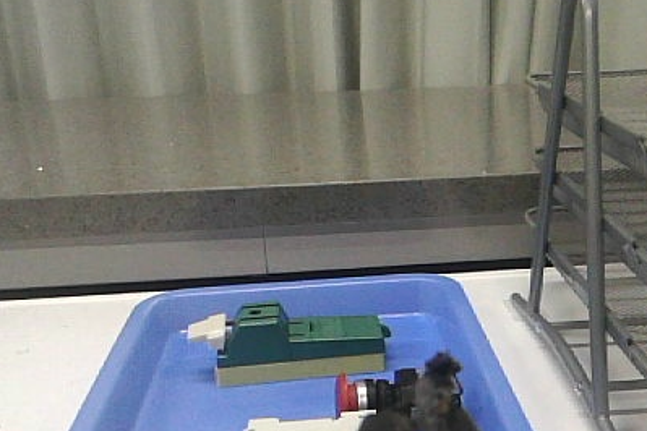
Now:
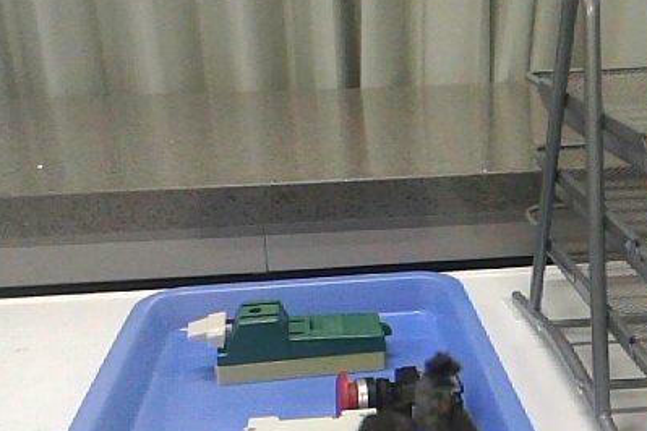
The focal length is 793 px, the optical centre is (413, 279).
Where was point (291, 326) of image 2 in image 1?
[290, 328]
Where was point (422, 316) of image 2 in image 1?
[422, 318]
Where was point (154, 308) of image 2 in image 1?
[155, 310]
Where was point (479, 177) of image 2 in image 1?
[478, 179]
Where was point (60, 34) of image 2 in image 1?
[60, 37]
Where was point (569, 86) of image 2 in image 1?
[568, 89]
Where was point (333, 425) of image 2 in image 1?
[332, 426]
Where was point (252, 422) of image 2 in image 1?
[251, 423]
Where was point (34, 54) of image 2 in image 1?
[34, 56]
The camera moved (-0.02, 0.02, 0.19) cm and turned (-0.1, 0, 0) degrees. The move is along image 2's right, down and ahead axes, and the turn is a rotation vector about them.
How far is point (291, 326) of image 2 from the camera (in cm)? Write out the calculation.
Same point in image 1: (290, 328)
Lens distortion: small
Corrected for the turn = (290, 328) rotated by (0.1, 0, 0) degrees = (290, 327)
Parallax in x = 290 - 291 = -1 px, too small to triangulate
Depth ≈ 57.2 cm
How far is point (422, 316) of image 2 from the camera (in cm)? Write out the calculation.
Same point in image 1: (422, 318)
Lens distortion: small
Corrected for the turn = (422, 318) rotated by (0.1, 0, 0) degrees = (422, 317)
Parallax in y = 317 - 316 = 1 px, too small to triangulate
Depth ≈ 65.7 cm
